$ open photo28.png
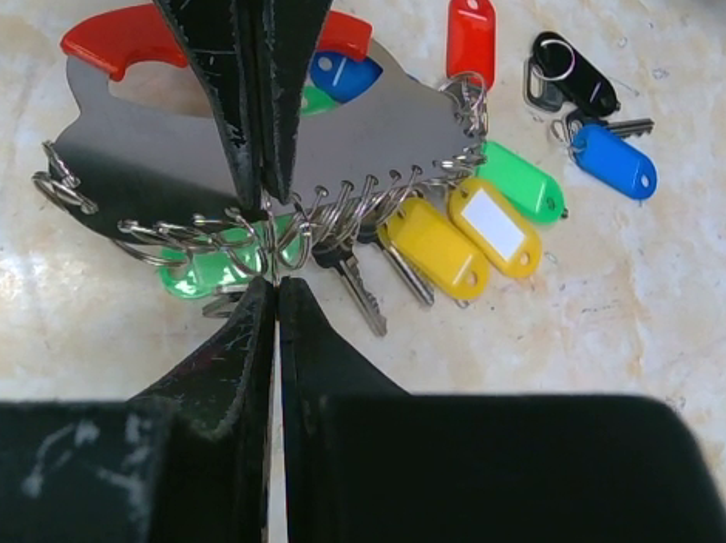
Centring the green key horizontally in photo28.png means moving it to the left.
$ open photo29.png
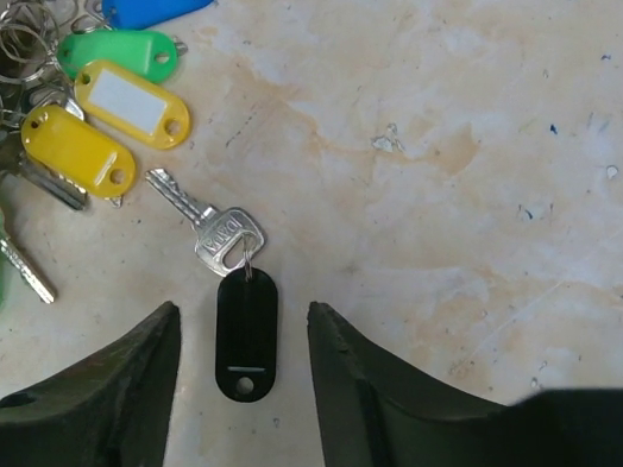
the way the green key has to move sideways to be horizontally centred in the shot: right.
